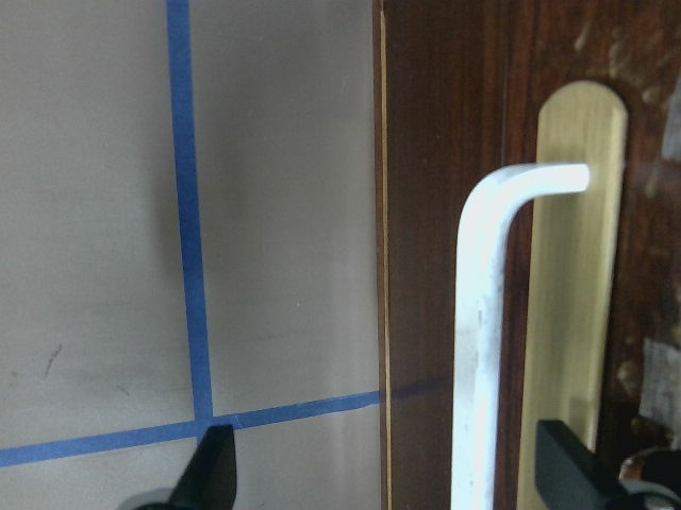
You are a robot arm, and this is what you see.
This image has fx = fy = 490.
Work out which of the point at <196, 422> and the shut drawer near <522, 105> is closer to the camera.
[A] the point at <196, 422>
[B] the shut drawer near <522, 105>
B
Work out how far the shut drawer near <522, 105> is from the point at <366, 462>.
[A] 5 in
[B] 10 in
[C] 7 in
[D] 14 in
B
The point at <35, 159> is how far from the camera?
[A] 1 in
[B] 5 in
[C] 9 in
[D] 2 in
C
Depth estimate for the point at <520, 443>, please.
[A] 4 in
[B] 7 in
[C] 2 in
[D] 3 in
B
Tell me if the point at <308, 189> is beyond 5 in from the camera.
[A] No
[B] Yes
B
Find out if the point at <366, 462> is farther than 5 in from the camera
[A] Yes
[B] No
A
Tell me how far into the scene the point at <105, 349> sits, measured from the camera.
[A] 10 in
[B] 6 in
A
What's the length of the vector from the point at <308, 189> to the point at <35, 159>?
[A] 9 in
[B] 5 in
B
